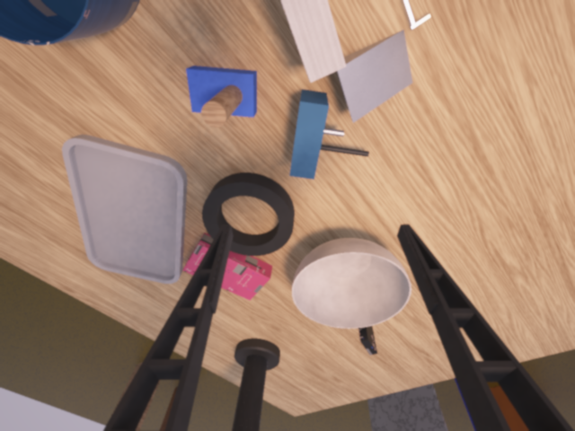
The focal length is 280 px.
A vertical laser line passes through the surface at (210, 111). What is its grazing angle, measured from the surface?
90°
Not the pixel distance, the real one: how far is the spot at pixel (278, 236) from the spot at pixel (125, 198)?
20.2 cm
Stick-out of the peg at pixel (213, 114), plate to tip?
6.0 cm
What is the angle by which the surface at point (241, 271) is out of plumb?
89°
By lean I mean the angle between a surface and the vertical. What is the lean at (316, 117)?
90°
